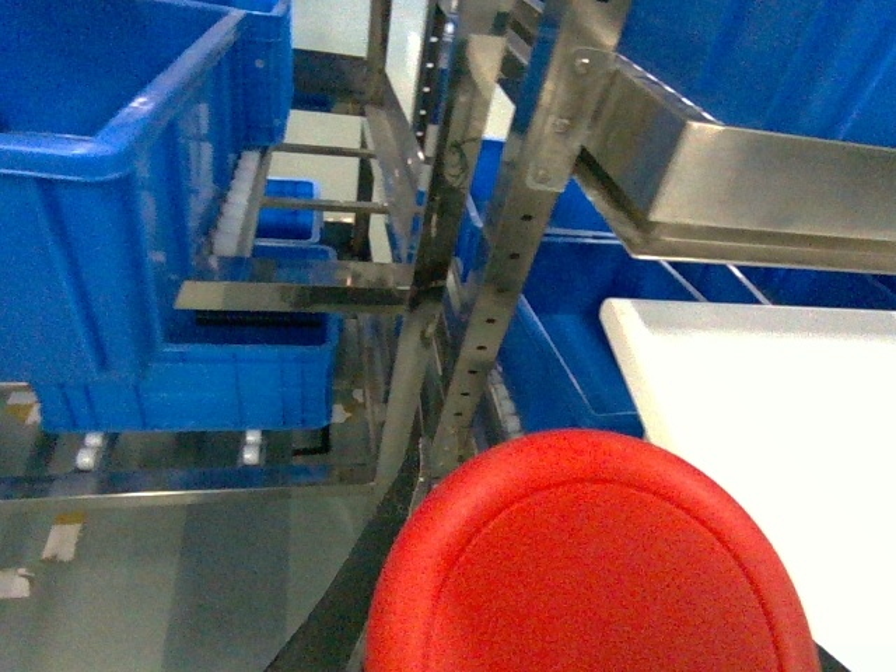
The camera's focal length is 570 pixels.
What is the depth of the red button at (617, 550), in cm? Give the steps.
True size ≈ 4.6 cm
Endpoints: (391, 550), (774, 550)
Size in pixels = 774 - 391 = 383 px
Distance = focal length * true size / size in pixels = 570 * 4.6 / 383 = 6.8 cm
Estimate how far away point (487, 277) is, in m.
0.626
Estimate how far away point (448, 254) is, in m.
0.559
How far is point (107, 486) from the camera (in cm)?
78.8
